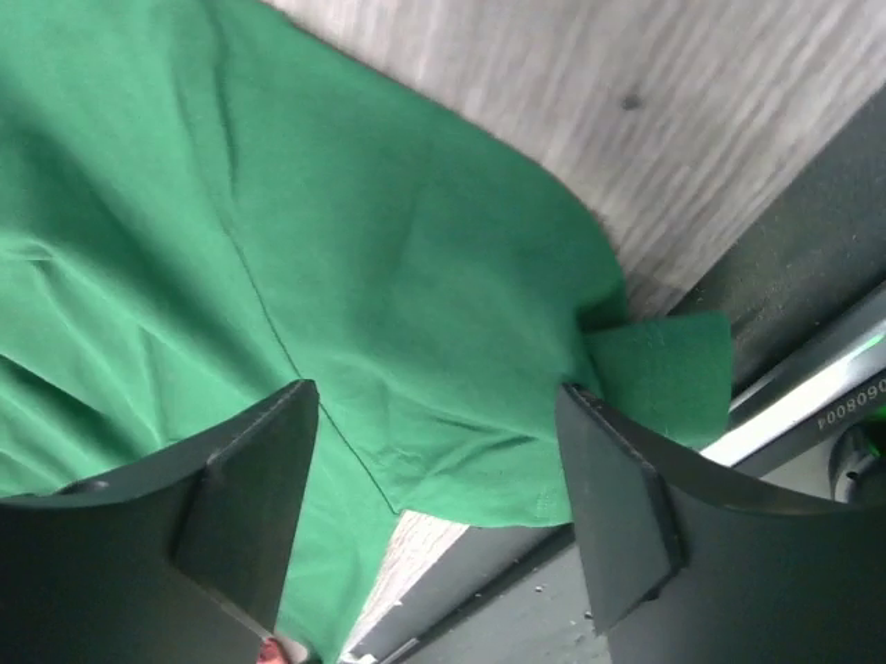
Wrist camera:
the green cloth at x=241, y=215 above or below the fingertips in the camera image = above
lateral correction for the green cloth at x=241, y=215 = left
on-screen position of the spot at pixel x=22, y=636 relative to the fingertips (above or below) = below
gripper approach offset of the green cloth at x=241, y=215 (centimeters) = 6.0
